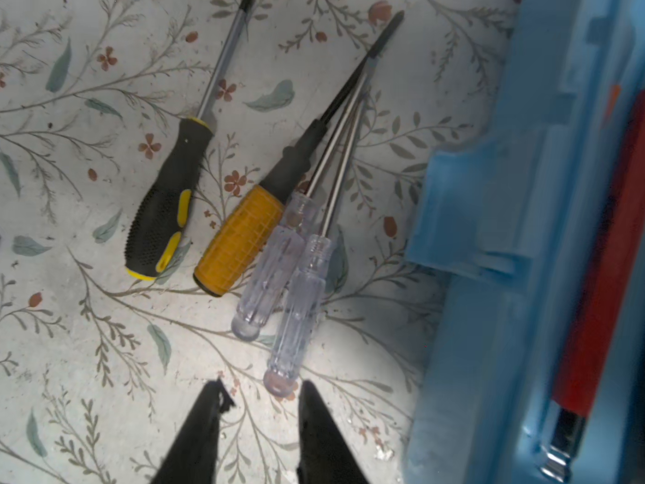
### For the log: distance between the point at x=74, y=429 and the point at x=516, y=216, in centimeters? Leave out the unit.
24.1

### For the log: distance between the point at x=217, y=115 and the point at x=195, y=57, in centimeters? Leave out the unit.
3.6

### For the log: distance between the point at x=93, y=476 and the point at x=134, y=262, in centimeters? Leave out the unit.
13.0

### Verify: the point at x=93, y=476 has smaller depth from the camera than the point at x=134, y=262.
no

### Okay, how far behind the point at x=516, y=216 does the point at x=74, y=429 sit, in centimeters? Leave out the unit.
7.4

